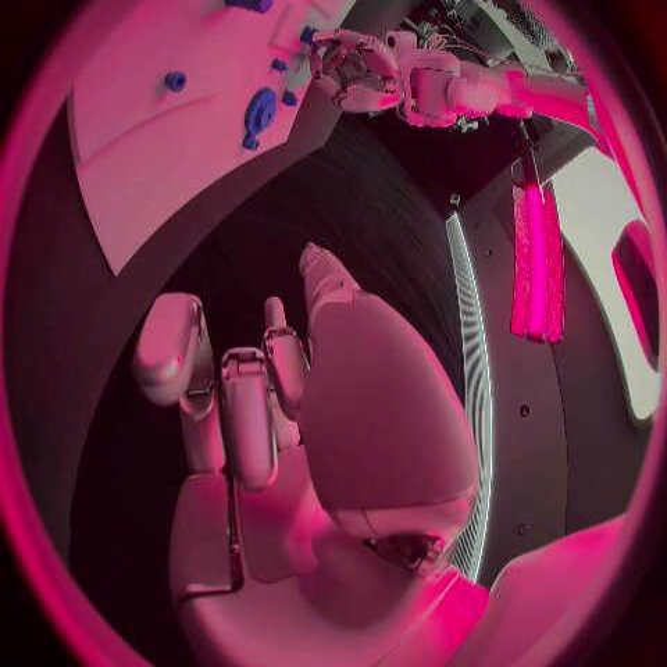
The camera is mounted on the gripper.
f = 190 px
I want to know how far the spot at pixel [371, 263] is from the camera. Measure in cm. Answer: 109.2
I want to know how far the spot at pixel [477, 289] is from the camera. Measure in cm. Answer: 160.6
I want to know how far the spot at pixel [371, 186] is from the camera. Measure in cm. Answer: 142.5
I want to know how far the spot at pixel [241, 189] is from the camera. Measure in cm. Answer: 31.1
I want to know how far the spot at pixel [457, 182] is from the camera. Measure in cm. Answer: 211.6
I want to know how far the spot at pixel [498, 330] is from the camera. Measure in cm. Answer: 125.8
